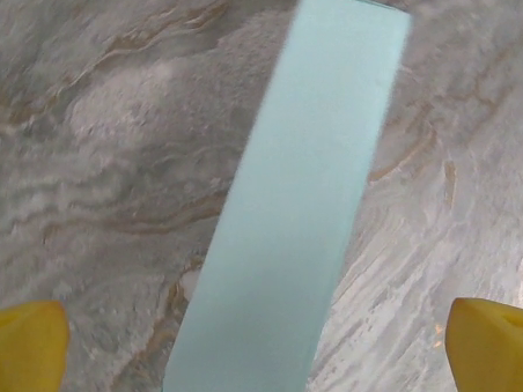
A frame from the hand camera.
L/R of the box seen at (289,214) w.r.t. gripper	right
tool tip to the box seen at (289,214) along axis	0.056 m
